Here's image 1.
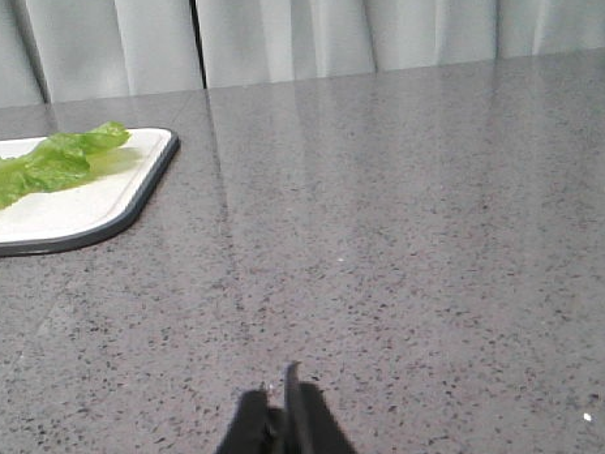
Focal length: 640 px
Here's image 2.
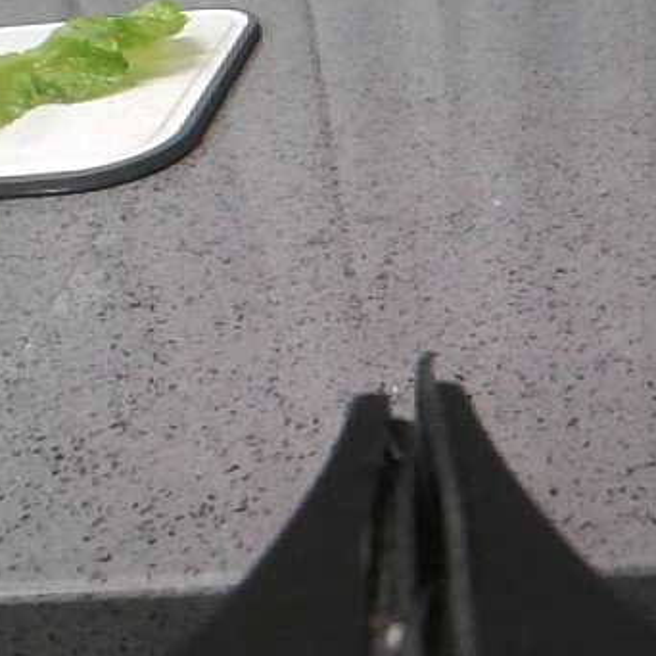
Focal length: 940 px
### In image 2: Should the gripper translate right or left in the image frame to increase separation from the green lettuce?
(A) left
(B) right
B

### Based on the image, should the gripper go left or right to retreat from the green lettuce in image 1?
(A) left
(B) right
B

